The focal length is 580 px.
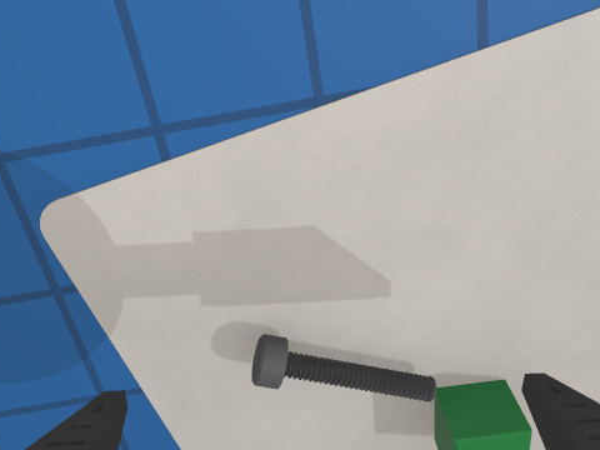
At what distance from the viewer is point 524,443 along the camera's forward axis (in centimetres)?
17.3

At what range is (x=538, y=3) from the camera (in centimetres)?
13.8

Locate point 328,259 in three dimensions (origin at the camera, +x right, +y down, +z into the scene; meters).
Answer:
(0.008, 0.010, 0.166)

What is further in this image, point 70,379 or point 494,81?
point 70,379

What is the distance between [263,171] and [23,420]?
0.384ft

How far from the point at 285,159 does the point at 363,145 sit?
0.067 feet

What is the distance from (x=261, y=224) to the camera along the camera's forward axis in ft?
0.524

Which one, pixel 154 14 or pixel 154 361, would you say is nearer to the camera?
pixel 154 14

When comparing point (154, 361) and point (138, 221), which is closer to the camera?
point (138, 221)

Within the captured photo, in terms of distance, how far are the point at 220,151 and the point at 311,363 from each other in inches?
2.71

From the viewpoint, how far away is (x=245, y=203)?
156 millimetres

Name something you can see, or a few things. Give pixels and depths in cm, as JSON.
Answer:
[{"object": "cube", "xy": [479, 418], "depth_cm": 17.8}, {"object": "bolt", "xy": [299, 365], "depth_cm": 17.2}]

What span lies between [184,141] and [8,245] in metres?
0.058

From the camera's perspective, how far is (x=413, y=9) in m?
0.137

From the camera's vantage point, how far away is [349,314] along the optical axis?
0.176m

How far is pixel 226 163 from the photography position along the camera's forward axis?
151mm

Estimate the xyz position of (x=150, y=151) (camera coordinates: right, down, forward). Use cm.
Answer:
(-3.8, -1.9, 14.9)

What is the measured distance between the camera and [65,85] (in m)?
0.140
